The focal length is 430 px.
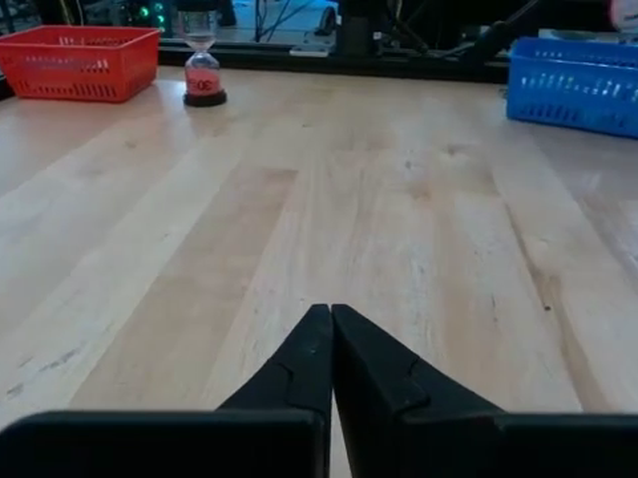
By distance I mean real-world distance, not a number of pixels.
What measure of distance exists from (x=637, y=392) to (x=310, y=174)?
0.728ft

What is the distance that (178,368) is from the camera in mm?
170

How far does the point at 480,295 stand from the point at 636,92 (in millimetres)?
286

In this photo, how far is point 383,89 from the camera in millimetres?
504

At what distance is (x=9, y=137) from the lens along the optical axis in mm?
358

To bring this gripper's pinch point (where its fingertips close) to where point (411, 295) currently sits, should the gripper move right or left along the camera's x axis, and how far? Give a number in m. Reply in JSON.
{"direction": "right", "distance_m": 0.043}

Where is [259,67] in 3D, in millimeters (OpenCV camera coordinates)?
(-78, -225, 561)

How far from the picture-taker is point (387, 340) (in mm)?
83

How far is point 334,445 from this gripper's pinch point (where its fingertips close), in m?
0.063

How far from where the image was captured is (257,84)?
19.94 inches

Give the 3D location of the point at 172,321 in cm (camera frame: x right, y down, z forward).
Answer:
(-6.7, 3.8, 19.0)

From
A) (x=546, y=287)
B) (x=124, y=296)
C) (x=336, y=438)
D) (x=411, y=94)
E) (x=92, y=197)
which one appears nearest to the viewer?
(x=336, y=438)

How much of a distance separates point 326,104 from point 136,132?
0.632 feet

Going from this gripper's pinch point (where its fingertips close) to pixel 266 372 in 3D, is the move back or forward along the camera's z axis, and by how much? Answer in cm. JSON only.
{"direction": "back", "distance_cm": 4.1}

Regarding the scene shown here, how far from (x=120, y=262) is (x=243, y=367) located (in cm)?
10.0

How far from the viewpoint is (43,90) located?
437 millimetres

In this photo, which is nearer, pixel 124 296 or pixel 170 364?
pixel 170 364

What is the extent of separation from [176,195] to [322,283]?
130 mm

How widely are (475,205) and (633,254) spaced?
0.088 m

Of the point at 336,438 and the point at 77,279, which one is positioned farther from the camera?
the point at 77,279

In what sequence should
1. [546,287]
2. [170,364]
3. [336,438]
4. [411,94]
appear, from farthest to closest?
[411,94] → [546,287] → [170,364] → [336,438]

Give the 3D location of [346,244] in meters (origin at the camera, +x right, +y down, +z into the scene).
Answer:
(0.015, 0.003, 0.246)

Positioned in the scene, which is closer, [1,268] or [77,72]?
[1,268]

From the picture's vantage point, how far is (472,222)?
27.2 centimetres

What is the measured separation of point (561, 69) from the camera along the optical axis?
1.270ft

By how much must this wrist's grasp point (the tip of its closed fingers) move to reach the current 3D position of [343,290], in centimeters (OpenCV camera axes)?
(1.0, 0.5, 10.5)

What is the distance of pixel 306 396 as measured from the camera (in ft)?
0.202
